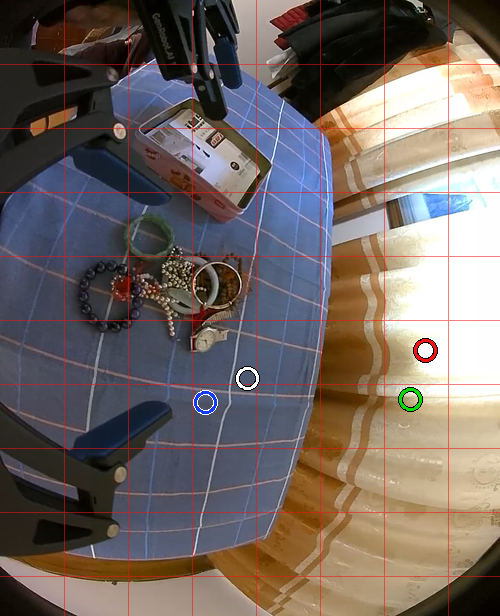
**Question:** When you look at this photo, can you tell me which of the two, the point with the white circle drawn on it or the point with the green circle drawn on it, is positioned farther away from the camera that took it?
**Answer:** The point with the green circle drawn on it.

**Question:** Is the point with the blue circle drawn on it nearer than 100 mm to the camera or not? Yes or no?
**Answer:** No.

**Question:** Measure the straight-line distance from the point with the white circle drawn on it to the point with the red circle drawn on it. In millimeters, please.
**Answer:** 584 mm.

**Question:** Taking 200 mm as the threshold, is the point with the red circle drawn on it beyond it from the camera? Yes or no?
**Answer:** Yes.

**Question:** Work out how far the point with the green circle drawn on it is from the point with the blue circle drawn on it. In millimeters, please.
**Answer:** 599 mm.

